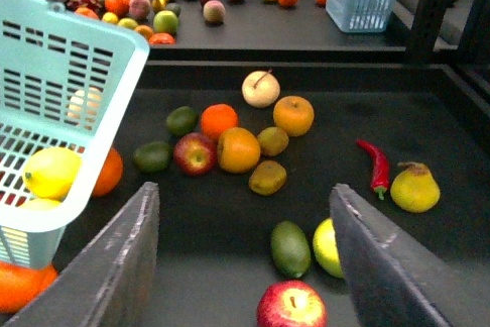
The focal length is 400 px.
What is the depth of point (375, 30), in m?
1.483
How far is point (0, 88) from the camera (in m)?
0.578
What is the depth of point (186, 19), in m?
1.637
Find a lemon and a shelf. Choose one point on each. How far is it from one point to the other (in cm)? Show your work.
Lemon: at (415, 186), depth ≈ 66.0 cm
Shelf: at (188, 265), depth ≈ 59.2 cm
Difference in the image plane ≈ 38.8 cm
Depth difference = 66.0 - 59.2 = 6.8 cm
Distance = √(difference in the image plane² + depth difference²) = √(38.8² + 6.8²) = 39.4 cm
